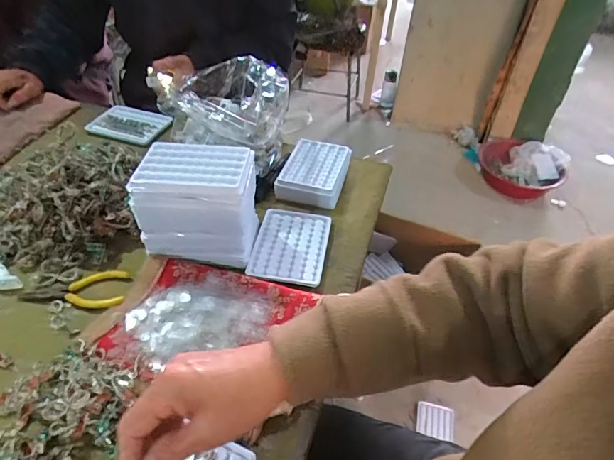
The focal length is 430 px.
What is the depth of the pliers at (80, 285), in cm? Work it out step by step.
Edges: (23, 300), (129, 274)
True size across the view ~ 13.5 cm
Size in the image = sqrt((129 - 23)**2 + (300 - 274)**2) = 109 px
Depth = focal length * true size / size in the image = 430 * 13.5 / 109 = 53.3 cm
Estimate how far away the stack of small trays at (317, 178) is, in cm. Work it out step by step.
Edges: (281, 170), (344, 183)
True size across the view ~ 10.3 cm
Size in the image = sqrt((344 - 281)**2 + (183 - 170)**2) = 64 px
Depth = focal length * true size / size in the image = 430 * 10.3 / 64 = 69.2 cm
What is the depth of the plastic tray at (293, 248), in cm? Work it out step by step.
Edges: (255, 241), (326, 254)
True size across the view ~ 9.9 cm
Size in the image = sqrt((326 - 255)**2 + (254 - 241)**2) = 72 px
Depth = focal length * true size / size in the image = 430 * 9.9 / 72 = 59.1 cm
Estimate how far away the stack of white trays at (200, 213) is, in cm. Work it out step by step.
Edges: (128, 203), (254, 203)
True size across the view ~ 15.9 cm
Size in the image = 254 - 128 = 126 px
Depth = focal length * true size / size in the image = 430 * 15.9 / 126 = 54.3 cm
